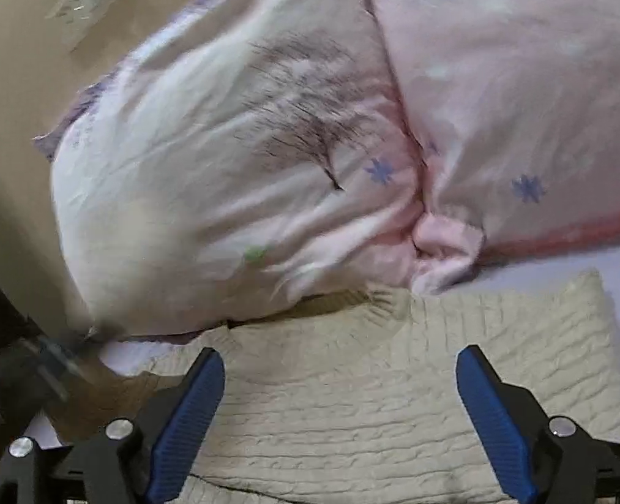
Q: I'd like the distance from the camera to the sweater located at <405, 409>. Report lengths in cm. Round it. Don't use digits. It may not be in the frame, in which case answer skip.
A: twenty-three centimetres
